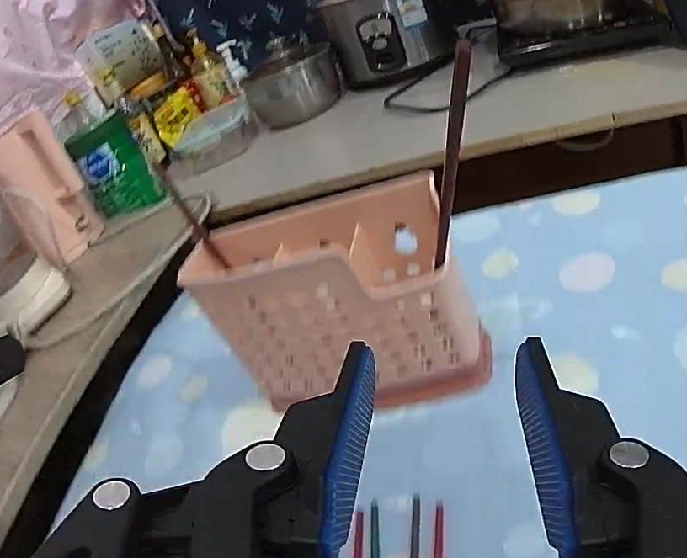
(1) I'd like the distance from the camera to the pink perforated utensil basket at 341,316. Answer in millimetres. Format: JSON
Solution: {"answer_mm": 336}
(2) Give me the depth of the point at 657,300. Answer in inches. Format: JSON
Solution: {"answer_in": 13.3}
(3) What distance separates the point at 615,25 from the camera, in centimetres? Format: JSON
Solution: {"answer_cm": 63.7}
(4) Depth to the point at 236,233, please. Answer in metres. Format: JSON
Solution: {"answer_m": 0.390}
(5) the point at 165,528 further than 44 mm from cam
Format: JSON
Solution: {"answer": true}
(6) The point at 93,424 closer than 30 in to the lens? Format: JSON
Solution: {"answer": true}
